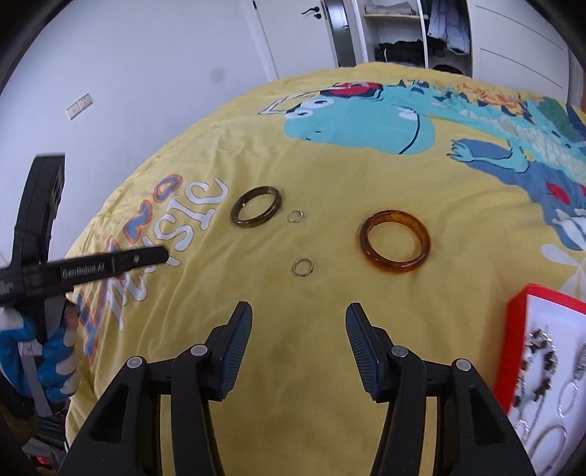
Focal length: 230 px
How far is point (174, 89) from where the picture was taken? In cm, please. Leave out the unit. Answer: 113.5
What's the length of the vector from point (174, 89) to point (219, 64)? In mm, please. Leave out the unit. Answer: 502
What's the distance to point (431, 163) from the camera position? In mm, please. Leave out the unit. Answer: 271
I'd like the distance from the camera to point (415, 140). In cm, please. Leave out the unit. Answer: 31.7
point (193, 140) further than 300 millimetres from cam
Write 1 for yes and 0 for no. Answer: 1
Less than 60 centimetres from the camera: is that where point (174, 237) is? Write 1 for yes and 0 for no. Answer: 1
